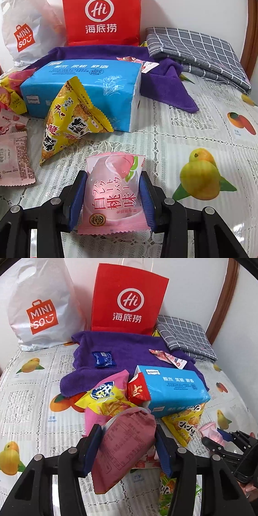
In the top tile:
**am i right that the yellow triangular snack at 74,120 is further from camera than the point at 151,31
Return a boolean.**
false

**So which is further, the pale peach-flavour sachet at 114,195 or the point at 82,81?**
The point at 82,81 is further away.

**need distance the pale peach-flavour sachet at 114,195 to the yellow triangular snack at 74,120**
roughly 7.5 cm

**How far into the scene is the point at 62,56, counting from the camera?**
I'd estimate 35.0 cm.

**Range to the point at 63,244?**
Depth: 7.3 cm.

